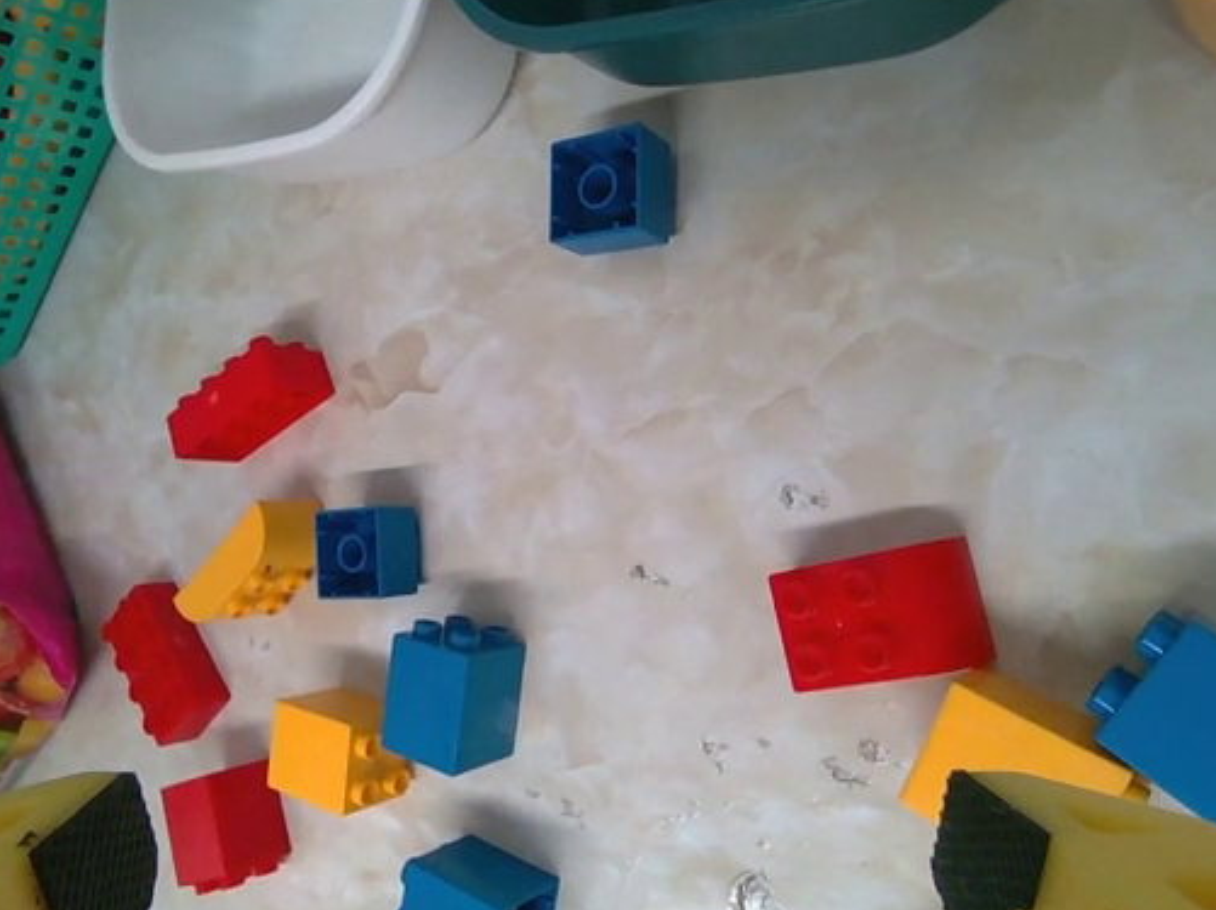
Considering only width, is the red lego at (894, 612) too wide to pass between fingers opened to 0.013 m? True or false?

true

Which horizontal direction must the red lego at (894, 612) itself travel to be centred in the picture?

left

